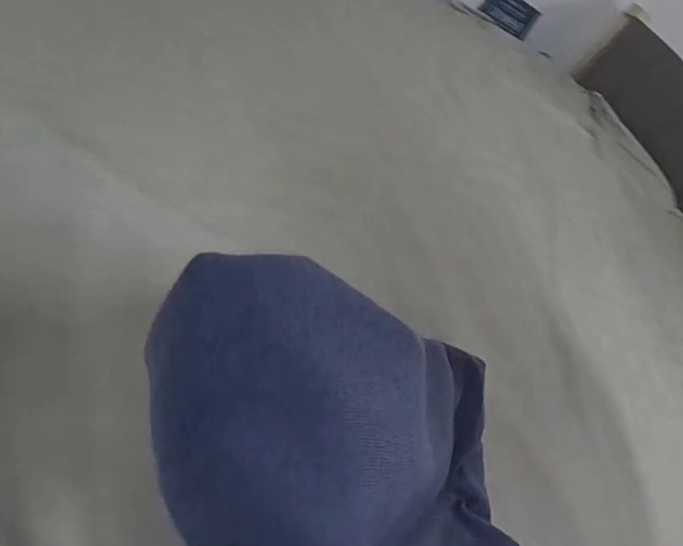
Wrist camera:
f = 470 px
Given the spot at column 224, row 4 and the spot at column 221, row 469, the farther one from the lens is the spot at column 224, row 4.
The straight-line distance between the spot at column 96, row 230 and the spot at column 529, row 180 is 19.4 inches.
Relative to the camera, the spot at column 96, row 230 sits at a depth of 8.8 inches.
